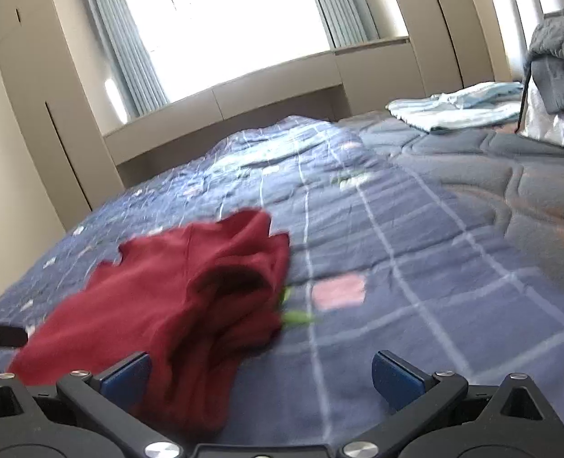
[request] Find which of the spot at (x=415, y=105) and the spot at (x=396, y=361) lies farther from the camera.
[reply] The spot at (x=415, y=105).
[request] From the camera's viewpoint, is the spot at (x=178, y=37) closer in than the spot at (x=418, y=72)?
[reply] No.
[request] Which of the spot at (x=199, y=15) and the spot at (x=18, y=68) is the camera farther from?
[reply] The spot at (x=199, y=15).
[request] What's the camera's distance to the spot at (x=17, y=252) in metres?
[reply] 1.4 m.
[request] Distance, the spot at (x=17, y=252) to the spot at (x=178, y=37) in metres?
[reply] 1.8 m.
